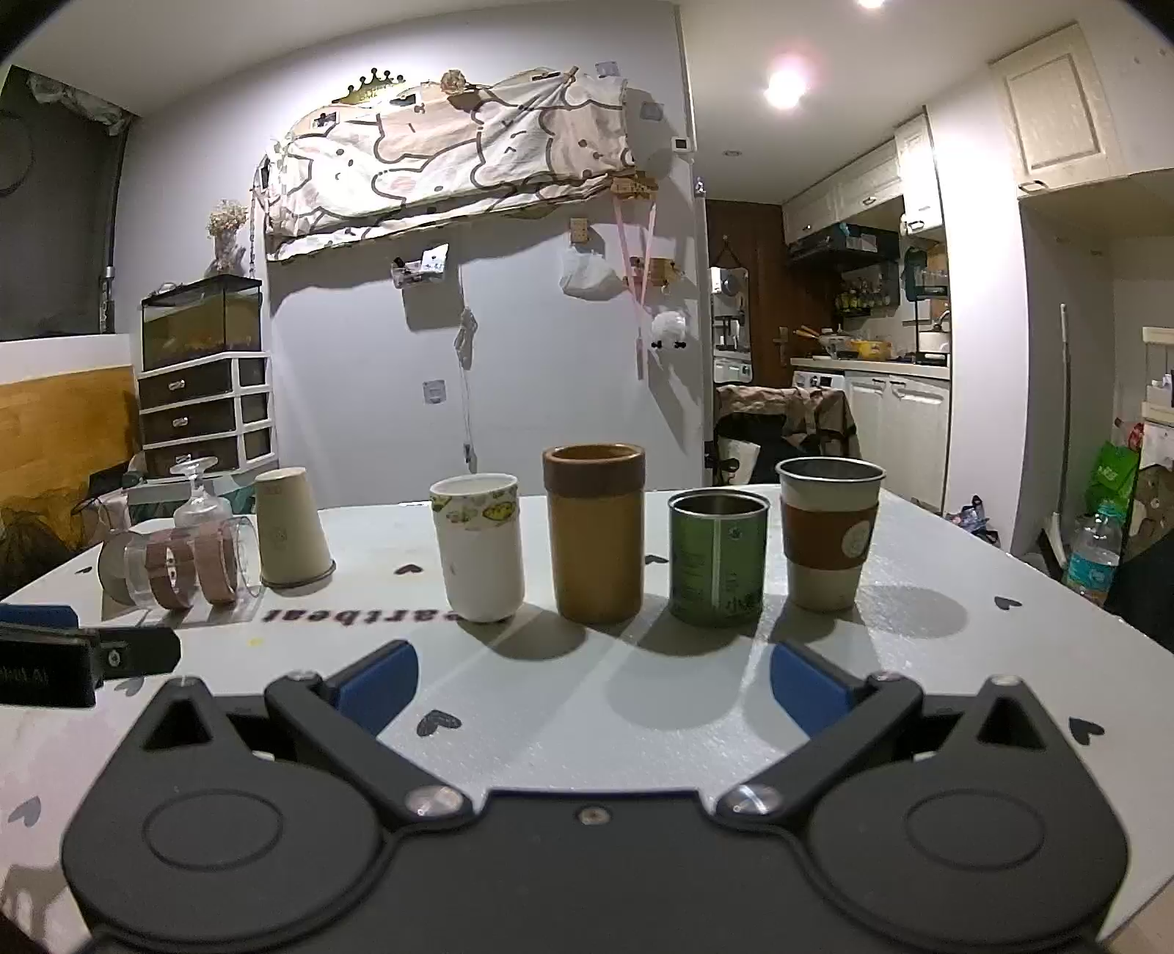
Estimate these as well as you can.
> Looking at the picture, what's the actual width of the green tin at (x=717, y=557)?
2.7in
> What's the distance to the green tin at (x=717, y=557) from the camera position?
14.1in
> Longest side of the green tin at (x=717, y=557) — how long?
4.1in
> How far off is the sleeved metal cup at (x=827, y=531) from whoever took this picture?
14.0in
